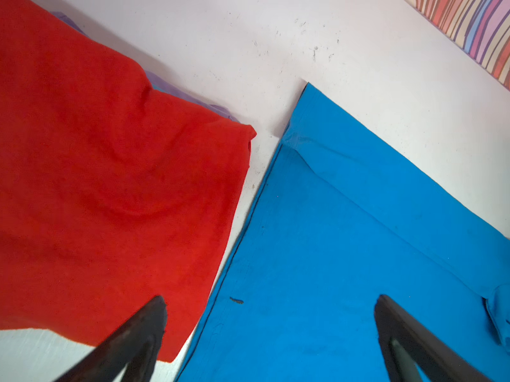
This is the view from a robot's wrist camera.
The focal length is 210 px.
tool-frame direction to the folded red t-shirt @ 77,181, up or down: up
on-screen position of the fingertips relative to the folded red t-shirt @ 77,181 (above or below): below
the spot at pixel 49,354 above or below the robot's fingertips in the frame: below
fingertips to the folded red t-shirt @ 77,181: 5.8 inches
